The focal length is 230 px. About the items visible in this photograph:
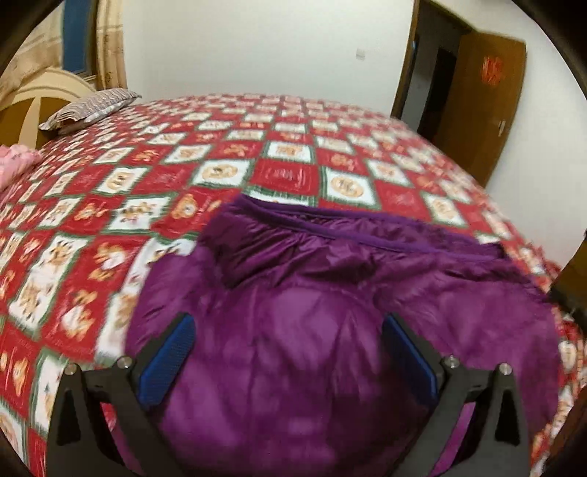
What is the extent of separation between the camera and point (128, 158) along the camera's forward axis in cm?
33.2

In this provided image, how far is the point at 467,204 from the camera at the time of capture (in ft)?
1.159

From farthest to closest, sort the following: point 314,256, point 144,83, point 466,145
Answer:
1. point 466,145
2. point 144,83
3. point 314,256

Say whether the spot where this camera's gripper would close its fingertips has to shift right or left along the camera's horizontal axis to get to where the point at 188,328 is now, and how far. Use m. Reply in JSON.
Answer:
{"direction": "left", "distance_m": 0.051}

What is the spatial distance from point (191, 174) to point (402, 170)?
390 millimetres

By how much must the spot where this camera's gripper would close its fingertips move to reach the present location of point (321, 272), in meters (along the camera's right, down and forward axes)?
(0.024, -0.020, 0.031)

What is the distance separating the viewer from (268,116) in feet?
1.850

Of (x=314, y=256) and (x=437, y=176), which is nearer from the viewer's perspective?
(x=314, y=256)

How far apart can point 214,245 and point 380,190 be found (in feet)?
0.861

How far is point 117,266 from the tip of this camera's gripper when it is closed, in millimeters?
167

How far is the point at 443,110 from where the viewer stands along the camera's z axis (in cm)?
165.3

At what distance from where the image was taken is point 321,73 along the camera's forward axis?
1.282 meters

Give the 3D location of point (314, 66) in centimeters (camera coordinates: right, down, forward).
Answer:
(19.0, -137.2, 124.3)

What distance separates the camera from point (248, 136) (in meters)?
0.418

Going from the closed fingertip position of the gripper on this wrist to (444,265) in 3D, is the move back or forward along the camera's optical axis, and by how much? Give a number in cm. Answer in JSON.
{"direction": "forward", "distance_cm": 3.8}

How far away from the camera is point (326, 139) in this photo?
1.487 ft

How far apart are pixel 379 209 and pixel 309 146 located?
213mm

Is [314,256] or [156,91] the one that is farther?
[156,91]

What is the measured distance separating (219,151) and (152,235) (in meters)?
0.219

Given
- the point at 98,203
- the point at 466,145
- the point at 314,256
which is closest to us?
the point at 314,256

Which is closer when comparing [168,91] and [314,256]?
[314,256]

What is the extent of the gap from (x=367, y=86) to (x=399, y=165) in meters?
1.496

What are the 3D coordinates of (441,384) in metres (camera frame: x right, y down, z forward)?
(0.059, 0.051, 0.060)

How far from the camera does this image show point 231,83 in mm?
1318

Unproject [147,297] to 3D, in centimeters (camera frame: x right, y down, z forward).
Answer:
(-9.5, 3.1, 12.7)

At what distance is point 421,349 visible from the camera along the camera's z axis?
0.080 metres

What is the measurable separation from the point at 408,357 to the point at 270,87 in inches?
71.71
